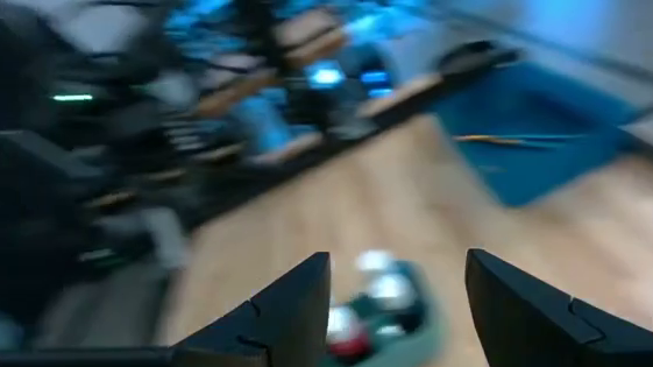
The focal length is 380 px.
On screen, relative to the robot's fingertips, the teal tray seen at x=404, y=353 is lower.
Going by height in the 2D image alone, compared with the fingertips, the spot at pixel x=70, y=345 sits lower.
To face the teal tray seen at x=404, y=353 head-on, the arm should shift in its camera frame down.
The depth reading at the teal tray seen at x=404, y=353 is 36.2 cm.
